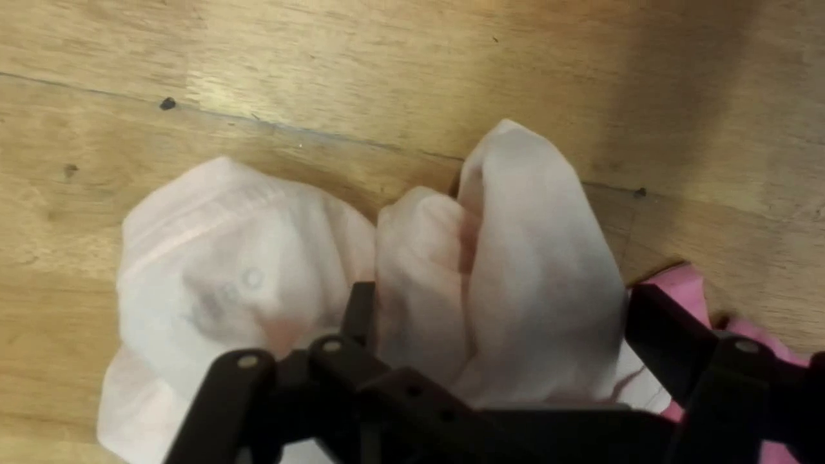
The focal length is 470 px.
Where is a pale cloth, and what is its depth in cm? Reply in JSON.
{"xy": [250, 250], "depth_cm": 14.3}
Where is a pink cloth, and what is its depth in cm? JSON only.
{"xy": [677, 281], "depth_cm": 22.8}
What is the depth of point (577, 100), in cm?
21.4
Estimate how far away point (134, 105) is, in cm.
19.3
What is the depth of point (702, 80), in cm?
21.9
